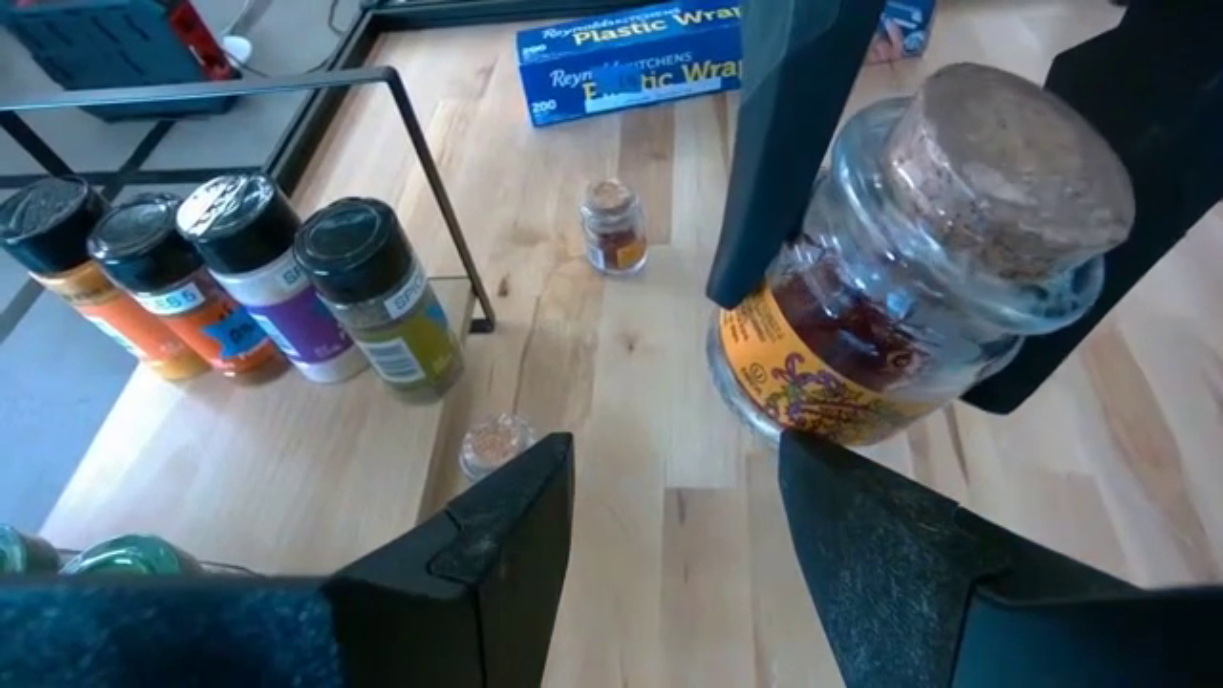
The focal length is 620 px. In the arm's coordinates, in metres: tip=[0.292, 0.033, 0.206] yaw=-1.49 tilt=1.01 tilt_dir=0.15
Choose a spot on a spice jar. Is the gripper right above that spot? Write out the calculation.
Spice jar: pixel (969, 209)
Where the gripper would land: (695, 677)
Error right in the image ≈ 0.035 m
Error up in the image ≈ 0.003 m
Image right, in the arm's axes = (cos(yaw), sin(yaw)) = (cos(-1.49), sin(-1.49)) = (0.081, -0.997)
Image up, in the arm's axes = (-sin(yaw), cos(yaw)) = (0.997, 0.081)
Move = error right × image right + error up × image up = 0.035 × (0.081, -0.997) + 0.003 × (0.997, 0.081) = (0.006, -0.035) m
Target = tip + move = (0.292, 0.033) + (0.006, -0.035) = (0.298, -0.002) m
Distance to move = √(0.006² + (-0.035)²) = 0.036 m
Lined up (within 0.02 m)? 0.036 ≥ 0.02, so no
